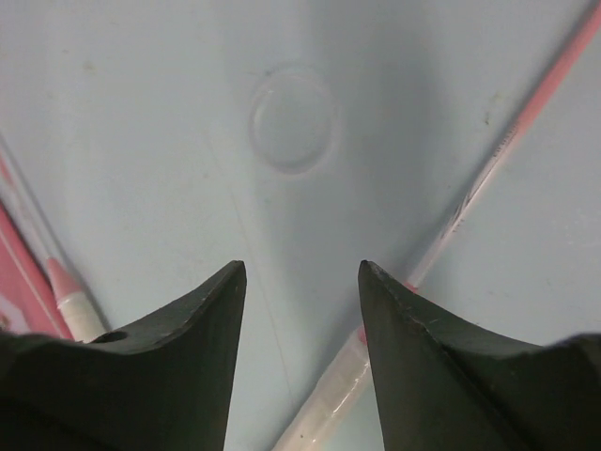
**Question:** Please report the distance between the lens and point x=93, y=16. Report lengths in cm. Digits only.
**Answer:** 32

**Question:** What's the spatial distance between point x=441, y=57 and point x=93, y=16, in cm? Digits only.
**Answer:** 30

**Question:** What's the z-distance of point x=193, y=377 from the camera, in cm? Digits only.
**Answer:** 8

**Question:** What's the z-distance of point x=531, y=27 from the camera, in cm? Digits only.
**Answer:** 18

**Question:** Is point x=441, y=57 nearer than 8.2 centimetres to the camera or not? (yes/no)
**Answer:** no

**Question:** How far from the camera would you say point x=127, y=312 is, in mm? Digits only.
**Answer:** 339

